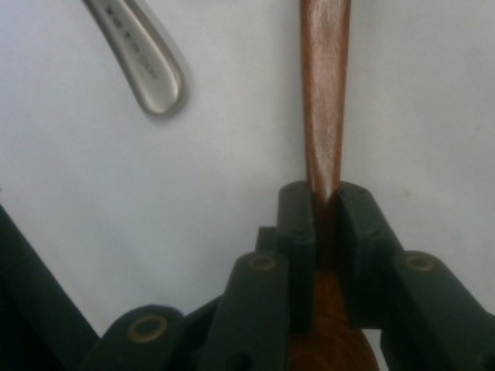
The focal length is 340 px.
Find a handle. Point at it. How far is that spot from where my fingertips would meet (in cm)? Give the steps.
Where the fingertips would meet: pixel (318, 205), depth ≈ 11.2 cm
Handle: pixel (152, 71), depth ≈ 11.3 cm
Ahead = object depth - fingertip depth = 11.3 - 11.2 = 0.1 cm
Right of the fingertips ≈ -5.6 cm
Down from the fingertips ≈ -4.5 cm
Straight-line distance = √(ahead² + right² + down²) = √(0.1² + (-5.6)² + (-4.5)²) = 7.2 cm
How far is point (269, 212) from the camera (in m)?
0.119
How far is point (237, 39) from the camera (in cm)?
11.8
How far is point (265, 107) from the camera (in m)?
0.119
